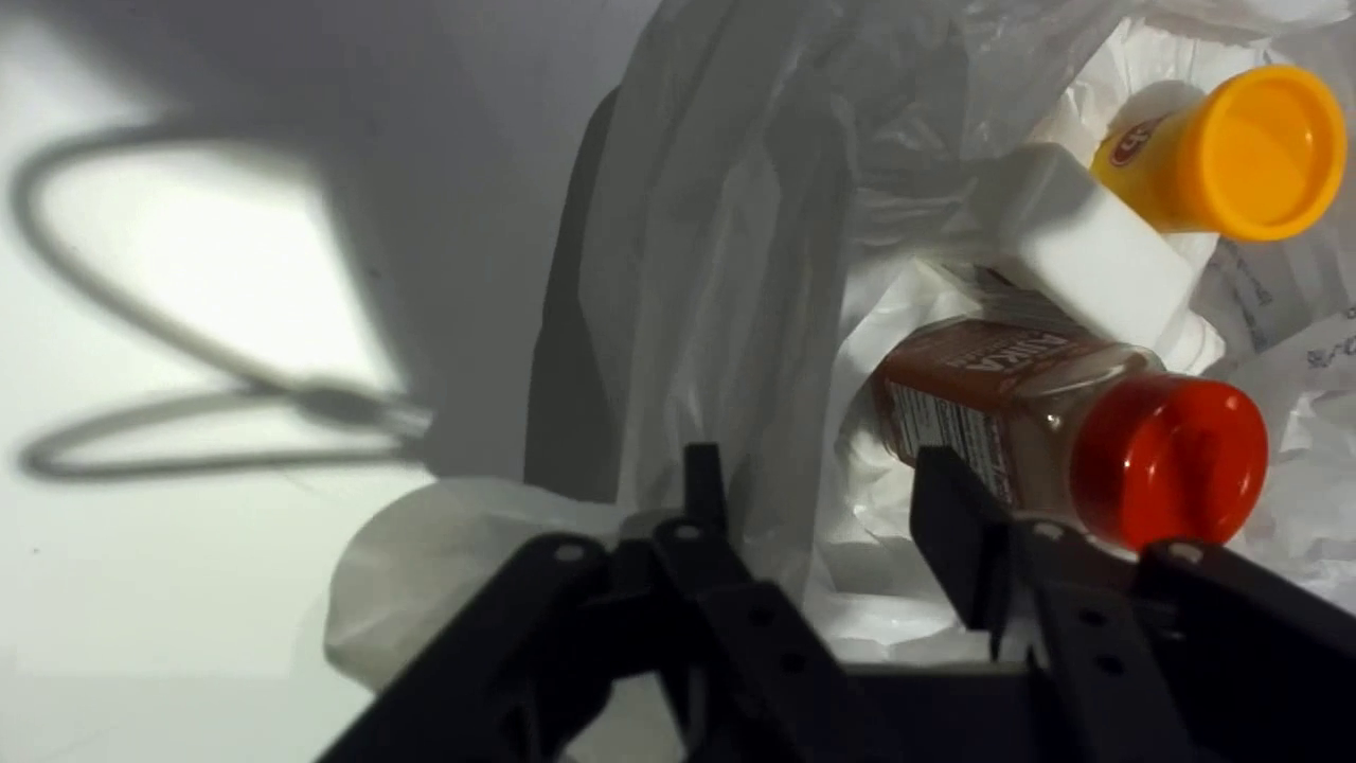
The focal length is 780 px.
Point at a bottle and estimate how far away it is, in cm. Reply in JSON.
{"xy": [979, 404], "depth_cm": 22.1}
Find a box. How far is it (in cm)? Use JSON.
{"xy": [1103, 249], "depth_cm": 22.2}
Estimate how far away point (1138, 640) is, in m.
0.09
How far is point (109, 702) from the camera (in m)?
0.23
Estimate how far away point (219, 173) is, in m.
0.20
